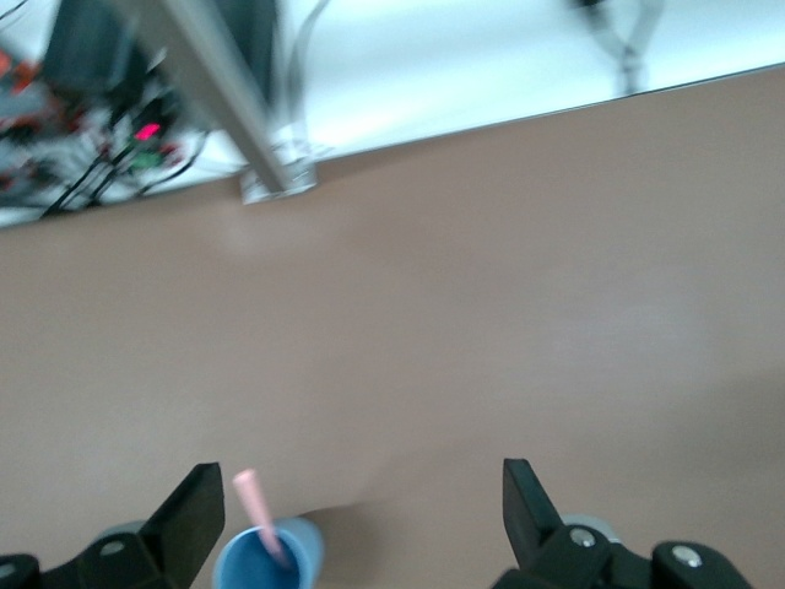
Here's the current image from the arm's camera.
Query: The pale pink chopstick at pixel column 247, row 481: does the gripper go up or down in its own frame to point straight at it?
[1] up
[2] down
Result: [2]
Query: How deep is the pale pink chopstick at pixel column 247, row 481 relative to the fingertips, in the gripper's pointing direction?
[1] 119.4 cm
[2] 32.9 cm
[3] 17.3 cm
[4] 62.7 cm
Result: [3]
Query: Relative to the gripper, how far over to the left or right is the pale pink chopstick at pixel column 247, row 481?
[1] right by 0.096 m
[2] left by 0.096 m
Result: [2]
